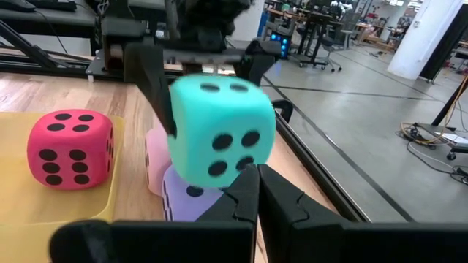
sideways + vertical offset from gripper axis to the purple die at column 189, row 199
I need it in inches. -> 2.2 inches to the left, 3.4 inches down
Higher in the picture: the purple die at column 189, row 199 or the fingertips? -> the fingertips
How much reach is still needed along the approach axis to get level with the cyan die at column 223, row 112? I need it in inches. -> approximately 2.7 inches
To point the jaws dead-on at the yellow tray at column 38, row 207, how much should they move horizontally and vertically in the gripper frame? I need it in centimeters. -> 24.0 centimeters to the left, 12.4 centimeters down
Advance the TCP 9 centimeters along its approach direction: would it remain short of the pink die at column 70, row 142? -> yes
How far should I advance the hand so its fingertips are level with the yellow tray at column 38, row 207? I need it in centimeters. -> approximately 13.0 centimeters
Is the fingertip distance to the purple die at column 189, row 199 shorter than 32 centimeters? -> yes
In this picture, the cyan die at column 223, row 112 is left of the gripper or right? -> left
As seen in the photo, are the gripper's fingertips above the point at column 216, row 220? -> yes
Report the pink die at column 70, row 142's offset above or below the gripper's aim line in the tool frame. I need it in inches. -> 2.0 inches down
